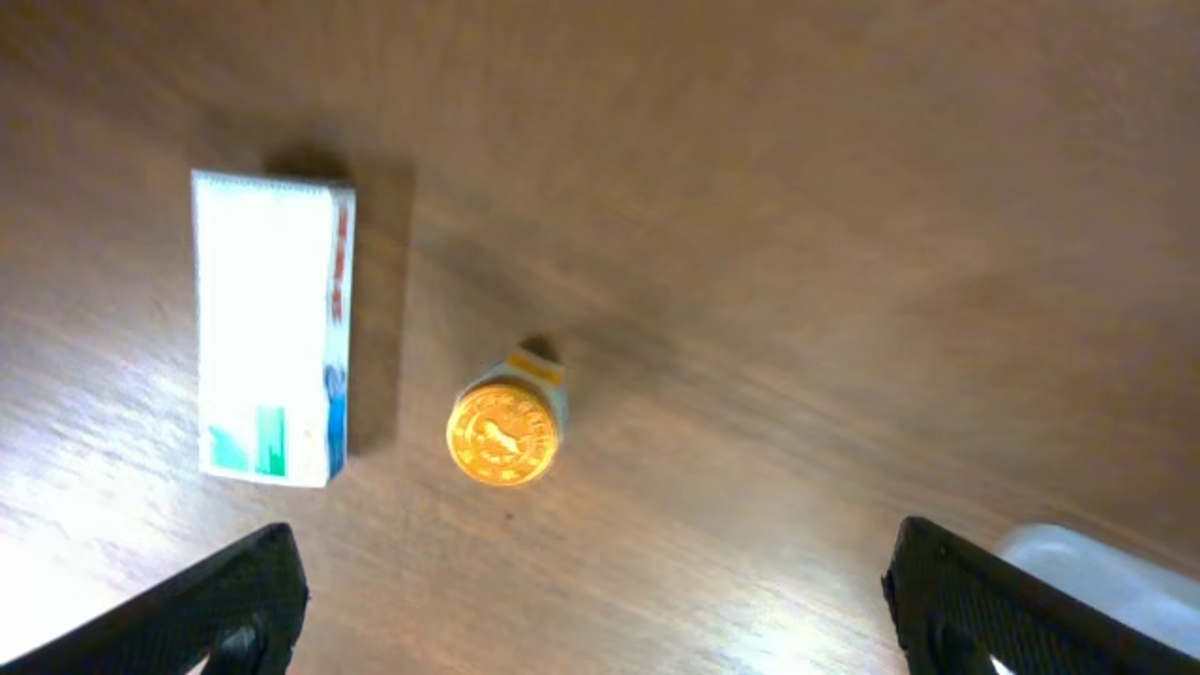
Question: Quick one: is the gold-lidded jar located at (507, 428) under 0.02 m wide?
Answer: Nope.

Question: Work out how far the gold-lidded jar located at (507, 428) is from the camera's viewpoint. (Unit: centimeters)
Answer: 21.5 cm.

